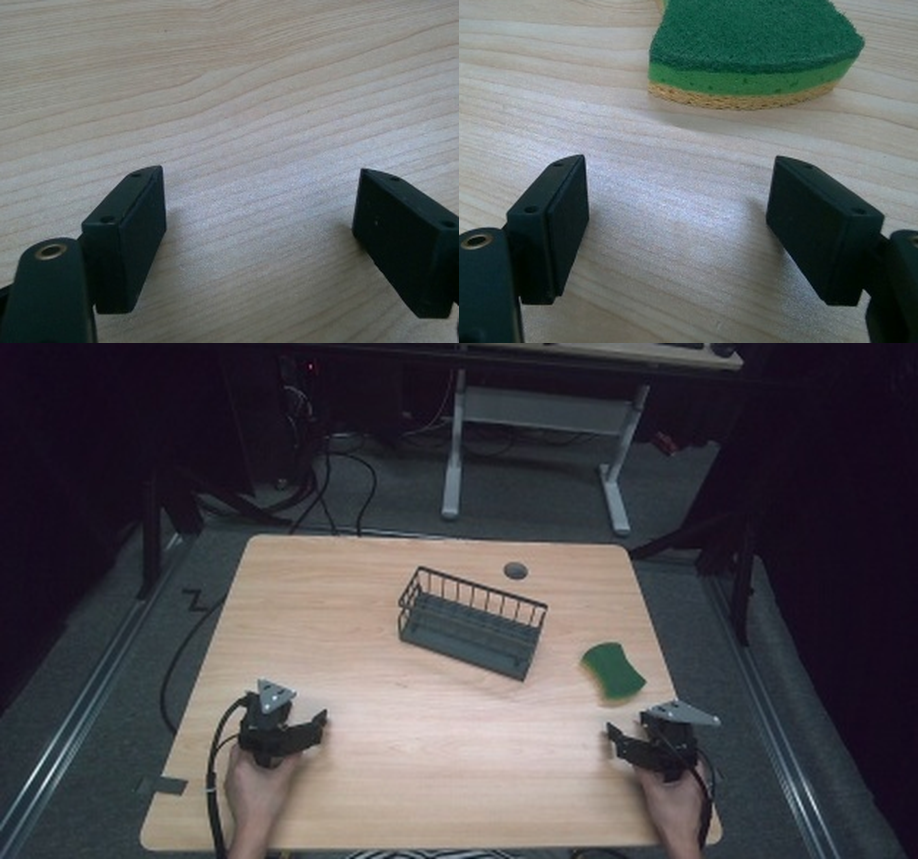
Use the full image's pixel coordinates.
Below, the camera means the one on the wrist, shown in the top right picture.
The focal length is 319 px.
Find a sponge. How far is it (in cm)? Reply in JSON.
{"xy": [751, 49], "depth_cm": 11.1}
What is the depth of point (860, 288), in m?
0.068
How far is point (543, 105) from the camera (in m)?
0.132
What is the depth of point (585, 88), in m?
0.137
